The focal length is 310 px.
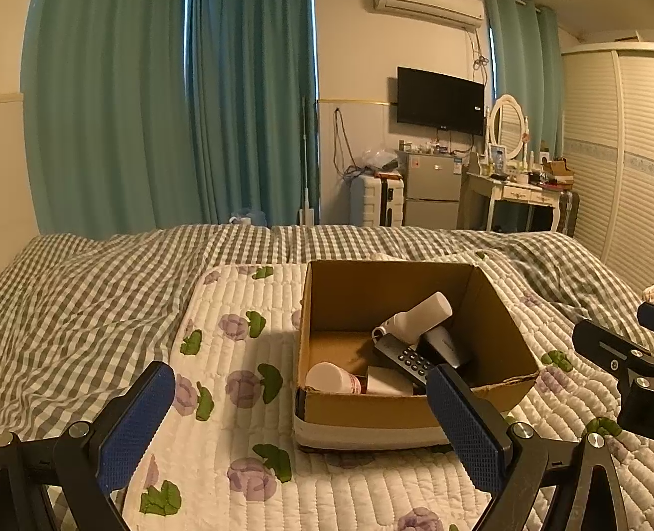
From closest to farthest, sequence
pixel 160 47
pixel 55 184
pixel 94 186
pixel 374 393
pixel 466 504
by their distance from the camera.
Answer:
pixel 466 504
pixel 374 393
pixel 55 184
pixel 94 186
pixel 160 47

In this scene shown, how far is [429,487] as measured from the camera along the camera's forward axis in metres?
0.210

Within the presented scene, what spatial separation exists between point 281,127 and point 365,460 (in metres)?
2.240

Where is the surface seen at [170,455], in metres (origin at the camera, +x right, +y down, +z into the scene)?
(-0.121, 0.151, 0.186)

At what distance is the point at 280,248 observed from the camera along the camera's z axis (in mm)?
596

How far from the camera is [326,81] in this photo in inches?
76.66

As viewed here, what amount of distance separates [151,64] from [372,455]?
189.5 centimetres

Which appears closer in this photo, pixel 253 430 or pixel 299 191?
pixel 253 430

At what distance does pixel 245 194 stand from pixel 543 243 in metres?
2.119

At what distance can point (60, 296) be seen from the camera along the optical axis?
0.988 ft

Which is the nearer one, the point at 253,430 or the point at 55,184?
the point at 253,430

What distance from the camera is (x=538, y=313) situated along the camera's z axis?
1.238ft

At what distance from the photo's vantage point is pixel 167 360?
0.275 meters

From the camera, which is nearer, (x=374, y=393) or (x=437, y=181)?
(x=374, y=393)

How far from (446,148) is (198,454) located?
2.095 metres

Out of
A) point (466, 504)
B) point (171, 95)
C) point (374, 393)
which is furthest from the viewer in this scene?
point (171, 95)

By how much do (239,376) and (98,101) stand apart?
4.214 ft

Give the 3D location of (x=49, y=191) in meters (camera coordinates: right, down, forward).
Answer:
(-0.887, -0.256, 0.666)

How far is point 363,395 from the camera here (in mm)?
203

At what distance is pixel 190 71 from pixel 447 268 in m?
2.312

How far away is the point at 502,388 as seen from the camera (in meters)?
0.211

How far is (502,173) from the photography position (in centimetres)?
189.4

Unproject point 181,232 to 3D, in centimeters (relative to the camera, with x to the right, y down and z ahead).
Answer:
(-32.1, -7.6, 62.5)
